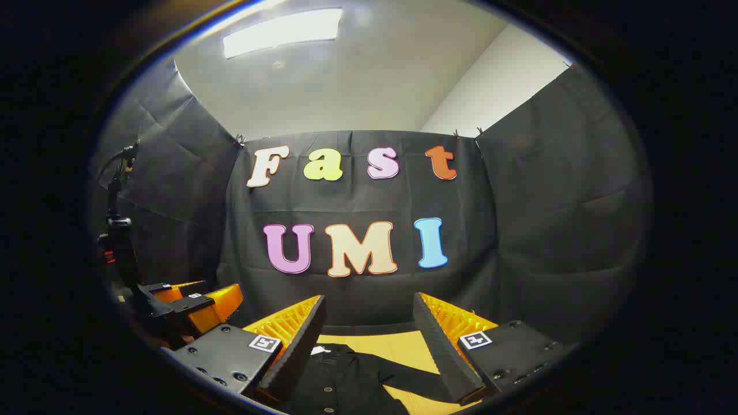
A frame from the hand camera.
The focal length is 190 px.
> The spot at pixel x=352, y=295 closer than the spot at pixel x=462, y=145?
yes
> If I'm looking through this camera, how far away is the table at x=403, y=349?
59.1 centimetres
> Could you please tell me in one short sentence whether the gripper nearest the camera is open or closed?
The gripper is open.
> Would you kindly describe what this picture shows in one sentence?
A fisheye view past a gripper's black and orange fingers shows colourful letters spelling "Fast UMI" on a black cloth backdrop, with a dark buttoned garment on a table below and another robot arm at the left.
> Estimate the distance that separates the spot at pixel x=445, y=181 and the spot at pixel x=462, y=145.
41.5 centimetres
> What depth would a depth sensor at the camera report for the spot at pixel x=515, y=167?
85.0 centimetres
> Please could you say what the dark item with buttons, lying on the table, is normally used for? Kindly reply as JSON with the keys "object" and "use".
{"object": "dark buttoned garment", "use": "wearing as clothing"}
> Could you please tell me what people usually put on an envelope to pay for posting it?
A postage stamp
